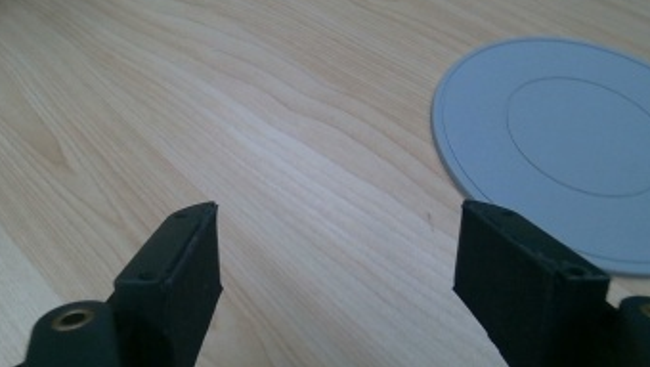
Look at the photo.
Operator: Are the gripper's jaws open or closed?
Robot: The gripper's jaws are open, with a wide gap between them.
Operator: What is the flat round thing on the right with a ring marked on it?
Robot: A blue-grey disc, like a plate or mat
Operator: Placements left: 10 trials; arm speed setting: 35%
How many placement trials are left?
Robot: There are 10 trials left.
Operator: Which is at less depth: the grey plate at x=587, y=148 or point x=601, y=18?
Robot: grey plate at x=587, y=148
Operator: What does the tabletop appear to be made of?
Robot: Wood
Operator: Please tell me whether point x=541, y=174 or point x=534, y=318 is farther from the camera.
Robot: point x=541, y=174
